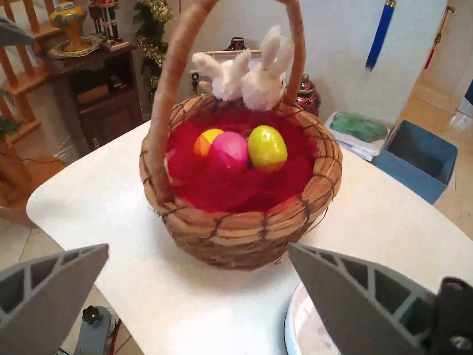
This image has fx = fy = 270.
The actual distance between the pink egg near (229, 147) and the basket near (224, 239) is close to 8.6 centimetres.
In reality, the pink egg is 3.9 centimetres wide.
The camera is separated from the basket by 23.0 centimetres.
